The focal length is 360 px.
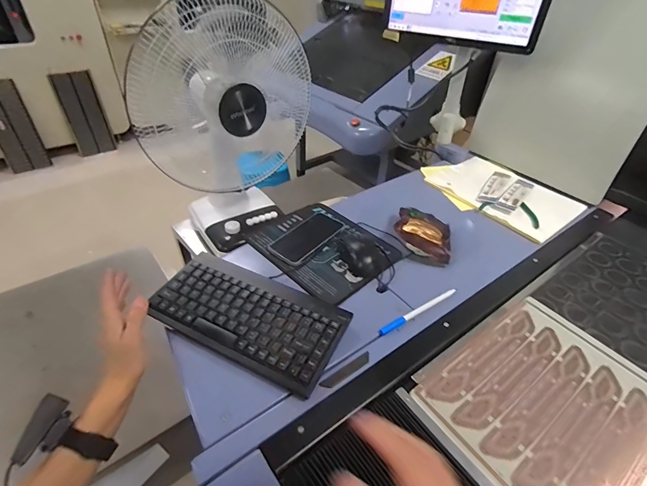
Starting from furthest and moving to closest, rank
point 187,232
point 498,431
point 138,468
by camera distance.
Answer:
point 187,232 > point 138,468 > point 498,431

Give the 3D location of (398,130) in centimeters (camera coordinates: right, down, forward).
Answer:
(33.3, -49.6, 157.0)

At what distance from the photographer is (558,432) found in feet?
1.461

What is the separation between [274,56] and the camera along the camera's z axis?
0.920 m

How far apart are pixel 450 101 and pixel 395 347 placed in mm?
752

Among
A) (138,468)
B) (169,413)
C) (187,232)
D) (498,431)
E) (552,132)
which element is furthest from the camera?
(187,232)

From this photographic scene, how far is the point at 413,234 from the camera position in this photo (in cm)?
71.0

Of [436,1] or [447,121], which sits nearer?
[436,1]

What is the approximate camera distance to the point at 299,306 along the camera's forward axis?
54.7cm

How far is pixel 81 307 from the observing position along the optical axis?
858mm

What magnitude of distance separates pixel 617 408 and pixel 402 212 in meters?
0.468

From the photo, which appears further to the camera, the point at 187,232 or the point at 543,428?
the point at 187,232

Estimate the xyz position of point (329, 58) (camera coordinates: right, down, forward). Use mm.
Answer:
(38, -1080, 2077)

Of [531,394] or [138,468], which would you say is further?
[138,468]

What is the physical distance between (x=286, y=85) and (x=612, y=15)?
30.02 inches

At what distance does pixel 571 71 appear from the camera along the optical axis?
2.793ft

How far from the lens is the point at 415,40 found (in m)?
1.641

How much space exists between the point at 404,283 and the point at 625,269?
0.442 metres

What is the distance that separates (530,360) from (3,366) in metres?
1.013

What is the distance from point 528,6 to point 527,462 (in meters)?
0.849

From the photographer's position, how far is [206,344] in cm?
50.0

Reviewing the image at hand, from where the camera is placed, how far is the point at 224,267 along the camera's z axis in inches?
23.34

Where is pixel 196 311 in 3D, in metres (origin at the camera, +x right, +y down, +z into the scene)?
(-0.191, 0.103, 0.533)
